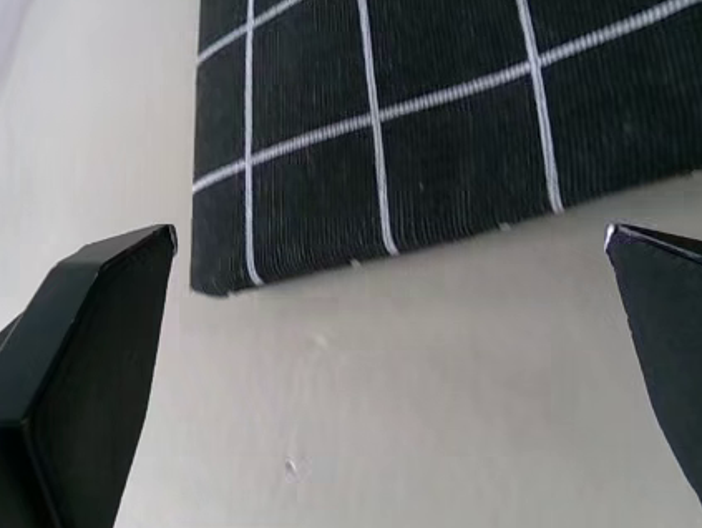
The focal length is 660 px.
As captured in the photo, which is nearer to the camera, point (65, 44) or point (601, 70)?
point (601, 70)

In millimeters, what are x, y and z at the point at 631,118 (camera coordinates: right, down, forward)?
(50, -26, 115)

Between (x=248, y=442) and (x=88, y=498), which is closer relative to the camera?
(x=88, y=498)

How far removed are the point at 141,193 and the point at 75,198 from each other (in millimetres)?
30

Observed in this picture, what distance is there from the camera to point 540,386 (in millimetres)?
126

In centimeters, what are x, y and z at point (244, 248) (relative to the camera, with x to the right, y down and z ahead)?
(-2.5, -0.4, 15.5)

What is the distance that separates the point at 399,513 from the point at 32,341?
9.2 centimetres

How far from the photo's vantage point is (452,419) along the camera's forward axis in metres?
0.133

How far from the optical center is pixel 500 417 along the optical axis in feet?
0.421

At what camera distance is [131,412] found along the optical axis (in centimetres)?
8.4

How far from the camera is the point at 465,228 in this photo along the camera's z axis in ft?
0.428

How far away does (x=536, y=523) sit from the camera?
122 millimetres

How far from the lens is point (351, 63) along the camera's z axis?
148mm

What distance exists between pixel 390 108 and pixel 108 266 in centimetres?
8.2

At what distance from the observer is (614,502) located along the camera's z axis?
0.380ft

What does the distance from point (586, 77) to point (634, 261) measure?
0.041m

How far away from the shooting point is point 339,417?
14.5 cm

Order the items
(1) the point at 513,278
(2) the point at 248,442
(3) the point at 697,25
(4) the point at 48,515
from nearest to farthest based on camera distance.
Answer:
(4) the point at 48,515 < (3) the point at 697,25 < (1) the point at 513,278 < (2) the point at 248,442

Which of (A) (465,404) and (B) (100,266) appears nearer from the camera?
(B) (100,266)

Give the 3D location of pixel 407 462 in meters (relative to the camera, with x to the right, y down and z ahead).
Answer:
(0.011, 0.040, 0.136)

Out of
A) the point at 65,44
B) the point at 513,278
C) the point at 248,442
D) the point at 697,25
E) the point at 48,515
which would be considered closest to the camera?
the point at 48,515

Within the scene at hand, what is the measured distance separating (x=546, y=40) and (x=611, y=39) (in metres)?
0.012

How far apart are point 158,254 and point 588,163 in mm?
77
